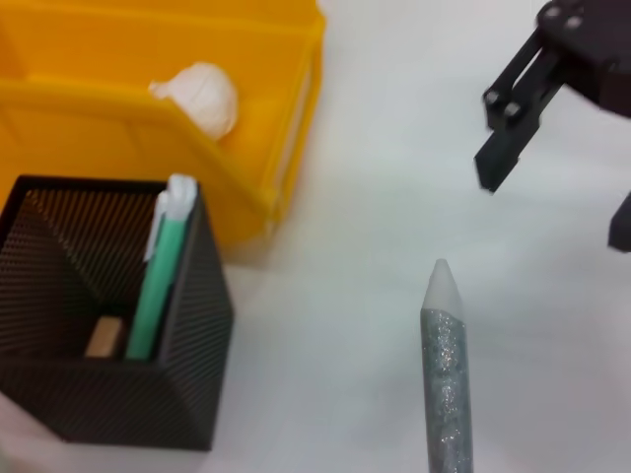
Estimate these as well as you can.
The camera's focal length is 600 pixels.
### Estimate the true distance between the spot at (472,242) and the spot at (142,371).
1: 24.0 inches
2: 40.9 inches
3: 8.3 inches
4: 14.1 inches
3

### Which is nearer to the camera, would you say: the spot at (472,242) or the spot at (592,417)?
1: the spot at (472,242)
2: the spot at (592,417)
2

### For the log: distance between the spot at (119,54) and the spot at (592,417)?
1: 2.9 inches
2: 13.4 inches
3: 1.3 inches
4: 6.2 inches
2

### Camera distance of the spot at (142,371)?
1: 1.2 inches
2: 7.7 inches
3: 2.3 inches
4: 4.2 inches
2

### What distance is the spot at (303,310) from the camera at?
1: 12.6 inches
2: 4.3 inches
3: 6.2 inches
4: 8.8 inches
1

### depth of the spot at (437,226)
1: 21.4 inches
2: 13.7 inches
2

